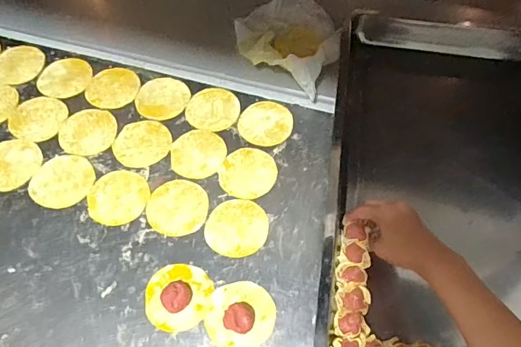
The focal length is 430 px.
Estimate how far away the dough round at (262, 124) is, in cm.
67.6
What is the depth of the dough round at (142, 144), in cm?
64.7
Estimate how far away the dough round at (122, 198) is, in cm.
59.8
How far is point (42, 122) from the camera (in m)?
0.657
